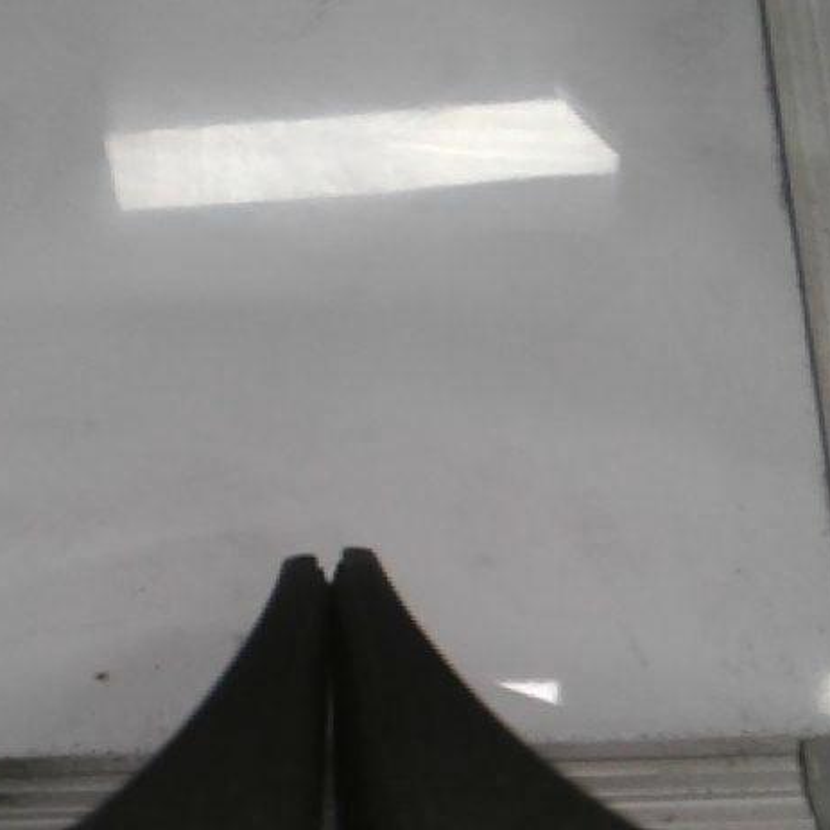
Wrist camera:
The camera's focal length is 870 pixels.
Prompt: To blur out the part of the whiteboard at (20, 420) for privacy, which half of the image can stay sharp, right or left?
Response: right

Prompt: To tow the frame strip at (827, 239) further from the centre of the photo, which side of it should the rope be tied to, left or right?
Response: right

